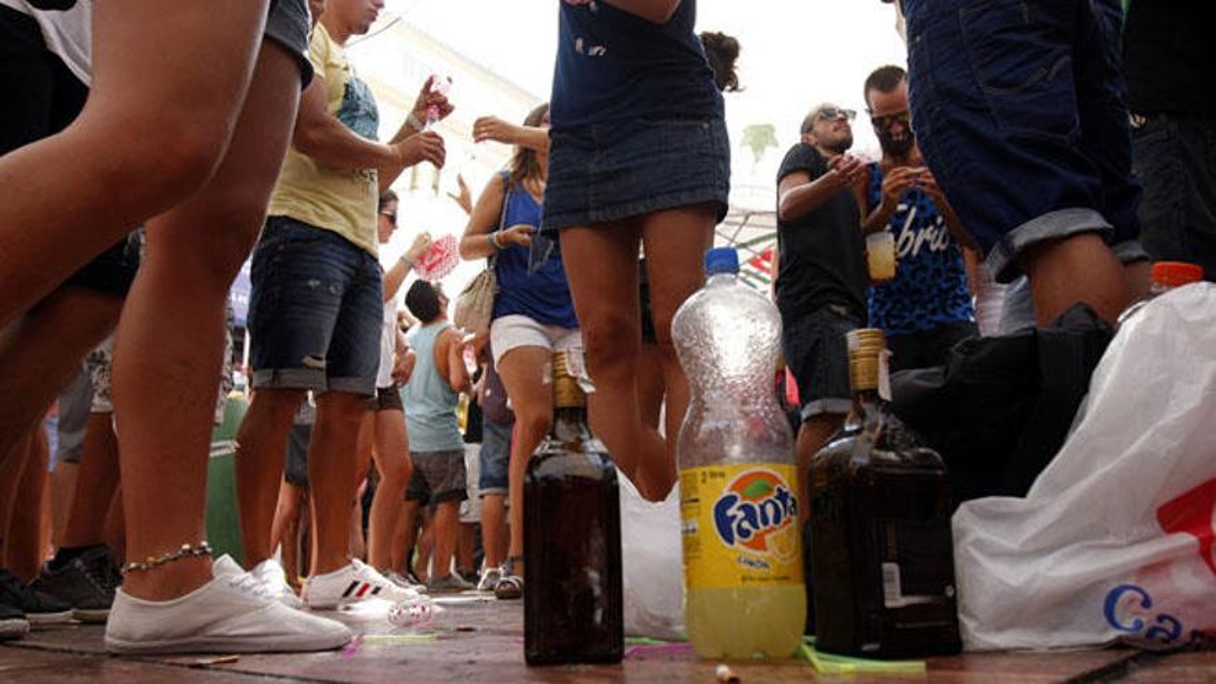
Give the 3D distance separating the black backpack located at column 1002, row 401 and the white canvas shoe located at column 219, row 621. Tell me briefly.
Close to 0.78 m.

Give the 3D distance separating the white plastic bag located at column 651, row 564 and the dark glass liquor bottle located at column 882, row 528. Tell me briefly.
Close to 0.32 m.

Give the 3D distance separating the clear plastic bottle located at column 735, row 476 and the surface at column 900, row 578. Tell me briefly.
Close to 0.16 m.

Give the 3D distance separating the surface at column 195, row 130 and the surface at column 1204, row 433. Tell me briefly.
Close to 0.90 m.

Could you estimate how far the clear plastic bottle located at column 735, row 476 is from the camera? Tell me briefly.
Maybe 1.35 m.

